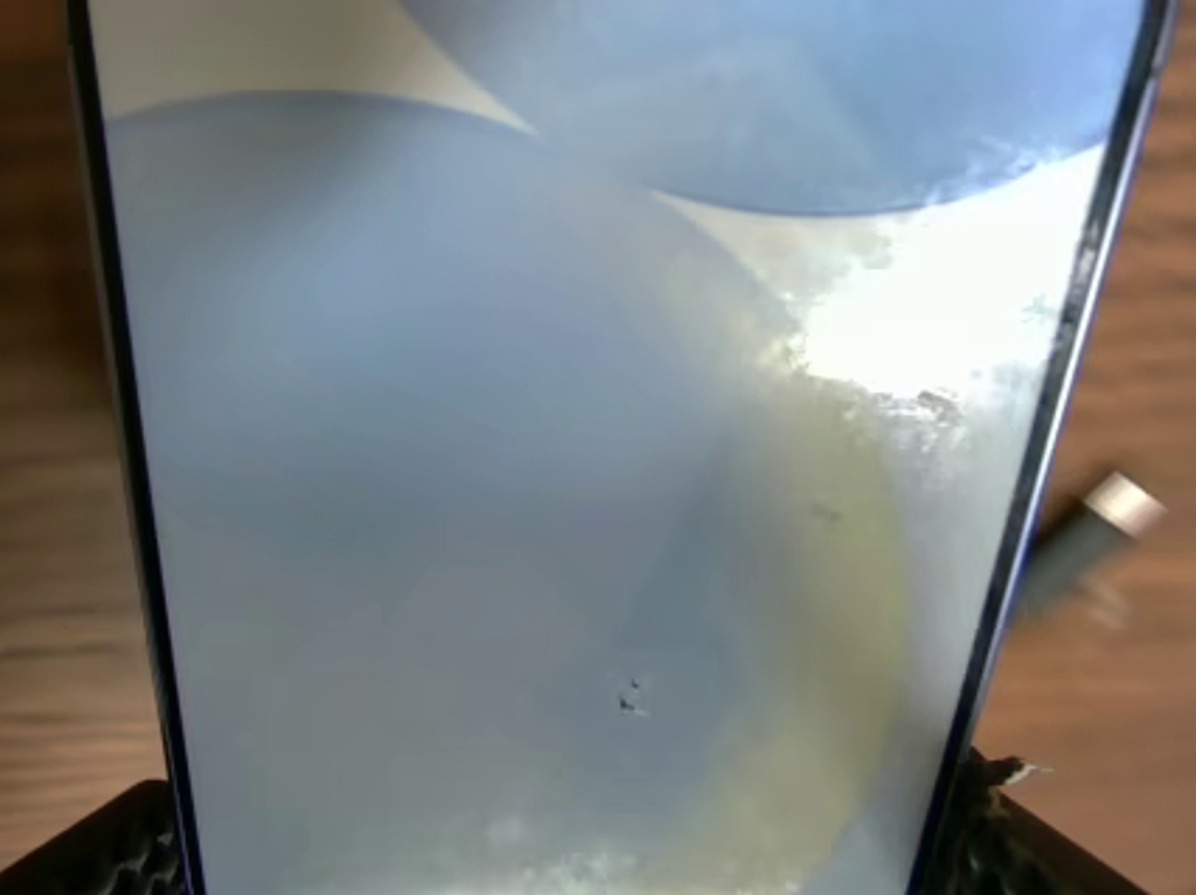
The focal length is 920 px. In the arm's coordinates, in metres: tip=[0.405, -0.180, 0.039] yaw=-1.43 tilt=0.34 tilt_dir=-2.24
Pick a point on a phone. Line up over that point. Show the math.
Phone: at (602, 281)
Spot straight below the gripper: (509, 829)
Offset right in the picture ≈ 0.008 m
Offset up in the picture ≈ 0.058 m
Picture right, in the arm's axes = (cos(yaw), sin(yaw)) = (cos(-1.43), sin(-1.43)) = (0.140, -0.990)
Picture up, in the arm's axes = (-sin(yaw), cos(yaw)) = (0.990, 0.140)
Move = offset right × picture right + offset up × picture up = 0.008 × (0.140, -0.990) + 0.058 × (0.990, 0.140) = (0.059, 0.000) m
New position = tip + move = (0.405, -0.180) + (0.059, 0.000) = (0.464, -0.180) m
Distance to move = √(0.059² + 0.000²) = 0.059 m
Already lined up (within 0.02 m)? 0.059 ≥ 0.02, so no
